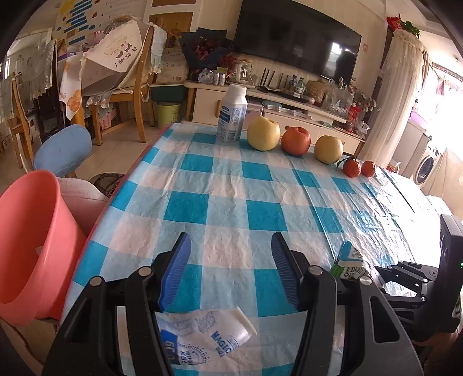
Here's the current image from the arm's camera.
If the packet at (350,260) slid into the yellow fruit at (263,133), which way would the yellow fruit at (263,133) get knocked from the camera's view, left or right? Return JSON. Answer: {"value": "left"}
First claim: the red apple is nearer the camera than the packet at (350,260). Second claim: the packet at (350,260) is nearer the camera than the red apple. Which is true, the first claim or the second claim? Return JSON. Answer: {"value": "the second claim"}
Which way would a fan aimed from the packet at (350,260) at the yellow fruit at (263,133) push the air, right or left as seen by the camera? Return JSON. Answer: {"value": "left"}
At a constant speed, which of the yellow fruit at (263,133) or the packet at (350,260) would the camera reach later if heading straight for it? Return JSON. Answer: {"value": "the yellow fruit"}
